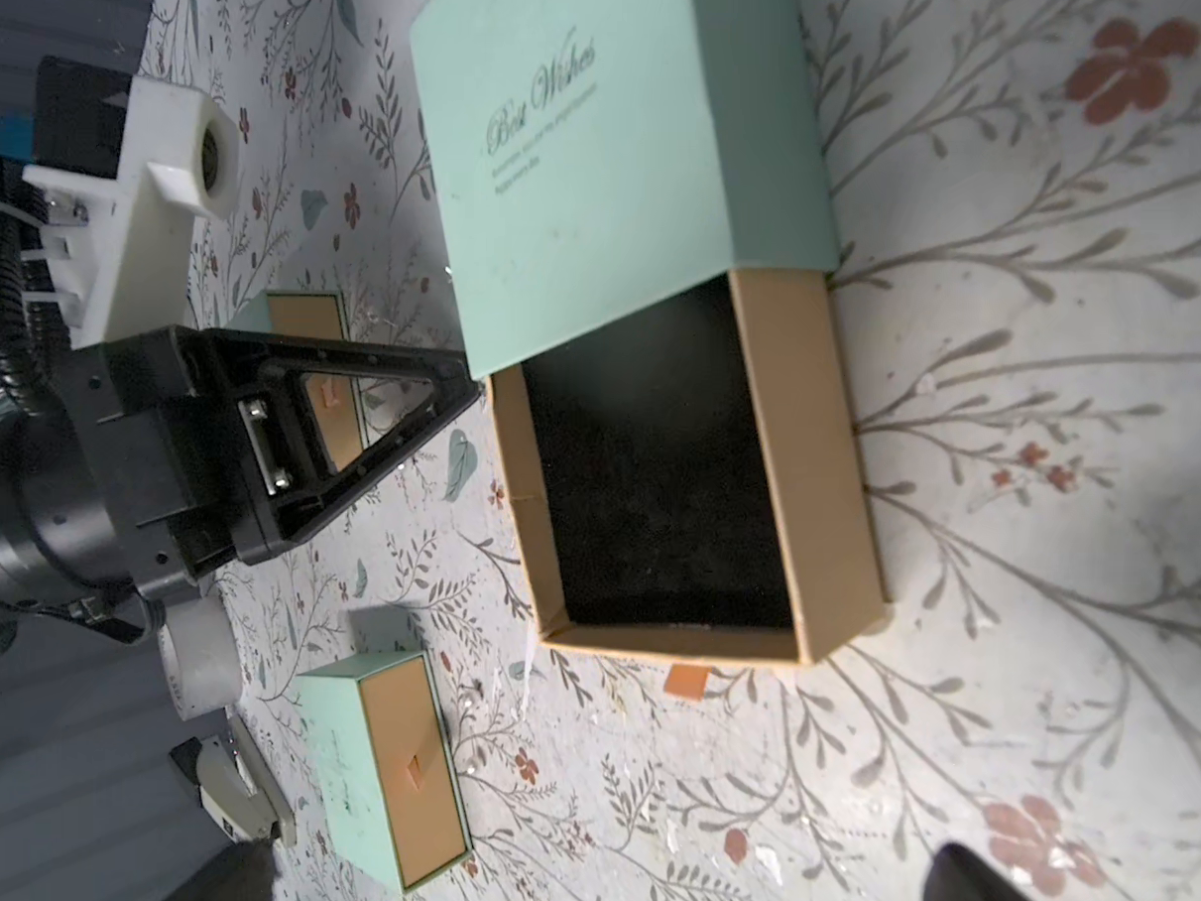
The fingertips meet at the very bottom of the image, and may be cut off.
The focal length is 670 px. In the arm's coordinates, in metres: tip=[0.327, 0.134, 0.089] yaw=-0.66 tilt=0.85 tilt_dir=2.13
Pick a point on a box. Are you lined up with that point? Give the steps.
Box: pixel (378, 738)
Spot straight below the gripper: (876, 692)
Gap right in the picture ≈ -0.204 m
Gap up in the picture ≈ -0.086 m
Picture right, in the arm's axes = (cos(yaw), sin(yaw)) = (cos(-0.66), sin(-0.66)) = (0.790, -0.613)
Picture up, in the arm's axes = (-sin(yaw), cos(yaw)) = (0.613, 0.790)
Move = gap right × picture right + gap up × picture up = -0.204 × (0.790, -0.613) + (-0.086) × (0.613, 0.790) = (-0.214, 0.057) m
New position = tip + move = (0.327, 0.134) + (-0.214, 0.057) = (0.113, 0.191) m
Length of the move = √((-0.214)² + 0.057²) = 0.221 m
Lined up (within 0.02 m)? 0.221 ≥ 0.02, so no
